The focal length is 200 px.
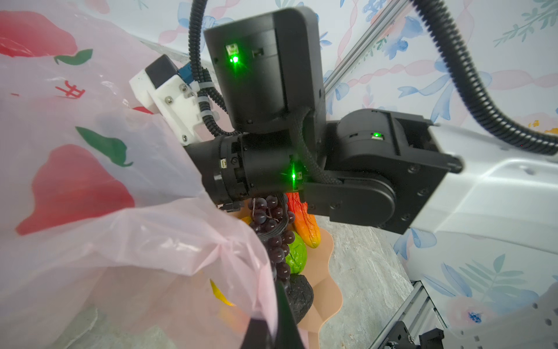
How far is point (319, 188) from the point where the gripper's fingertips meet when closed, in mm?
63

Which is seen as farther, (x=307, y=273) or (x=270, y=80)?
(x=307, y=273)

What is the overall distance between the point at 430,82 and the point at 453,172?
64.5 centimetres

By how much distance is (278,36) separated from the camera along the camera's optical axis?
0.10 metres

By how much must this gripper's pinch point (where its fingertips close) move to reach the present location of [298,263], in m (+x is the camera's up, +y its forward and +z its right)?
(-0.072, 0.213, 0.038)

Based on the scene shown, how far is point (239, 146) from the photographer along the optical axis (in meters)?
0.16

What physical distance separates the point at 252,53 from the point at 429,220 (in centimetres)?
14.7

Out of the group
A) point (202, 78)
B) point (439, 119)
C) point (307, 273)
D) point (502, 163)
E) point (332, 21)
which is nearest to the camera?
point (502, 163)

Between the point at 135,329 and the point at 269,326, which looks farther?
the point at 135,329

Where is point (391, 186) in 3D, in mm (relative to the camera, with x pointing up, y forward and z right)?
(-4, 118, 71)

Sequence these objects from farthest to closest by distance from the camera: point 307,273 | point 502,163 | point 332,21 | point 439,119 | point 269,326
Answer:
point 332,21 > point 439,119 > point 307,273 > point 502,163 > point 269,326

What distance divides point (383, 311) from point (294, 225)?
1.081ft

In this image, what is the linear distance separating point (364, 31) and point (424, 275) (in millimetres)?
774

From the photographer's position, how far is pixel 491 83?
1.589 feet

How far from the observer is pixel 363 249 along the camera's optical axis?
527mm

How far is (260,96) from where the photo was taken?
11.8 cm

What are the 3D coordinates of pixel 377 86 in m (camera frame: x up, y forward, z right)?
(0.306, 0.686, 0.363)

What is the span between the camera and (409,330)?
46.9 cm

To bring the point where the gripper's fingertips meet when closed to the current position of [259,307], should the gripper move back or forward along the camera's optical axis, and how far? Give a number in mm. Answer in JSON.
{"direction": "back", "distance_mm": 22}

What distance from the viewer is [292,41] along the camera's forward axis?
101 mm

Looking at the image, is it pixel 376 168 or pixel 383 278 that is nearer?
pixel 376 168

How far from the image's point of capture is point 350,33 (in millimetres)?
661

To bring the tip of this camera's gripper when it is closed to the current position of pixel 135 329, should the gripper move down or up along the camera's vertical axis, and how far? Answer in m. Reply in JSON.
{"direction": "down", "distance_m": 0.108}

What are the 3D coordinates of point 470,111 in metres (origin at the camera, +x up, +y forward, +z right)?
(0.031, 0.097, 0.097)

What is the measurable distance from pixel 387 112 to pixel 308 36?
8.7cm

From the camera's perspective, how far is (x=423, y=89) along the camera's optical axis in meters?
0.59

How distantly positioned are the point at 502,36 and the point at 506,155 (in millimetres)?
630
